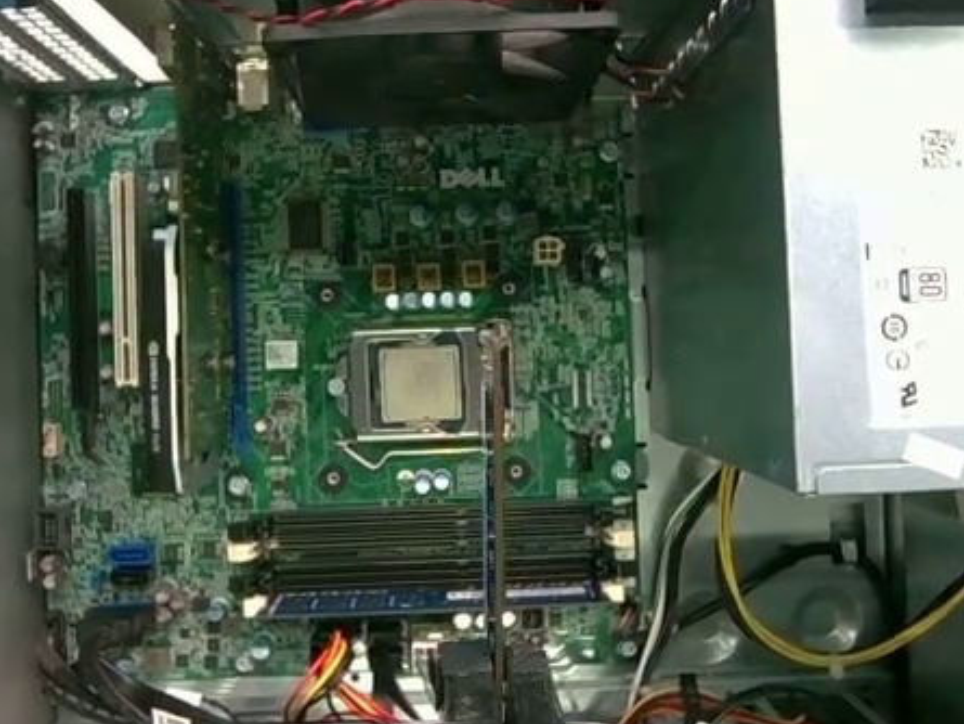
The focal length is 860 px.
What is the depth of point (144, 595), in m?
0.35
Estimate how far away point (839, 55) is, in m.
0.22
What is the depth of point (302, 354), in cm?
35.3
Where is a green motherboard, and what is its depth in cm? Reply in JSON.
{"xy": [274, 295], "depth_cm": 35.4}
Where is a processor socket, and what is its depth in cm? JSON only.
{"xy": [412, 378], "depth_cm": 34.8}
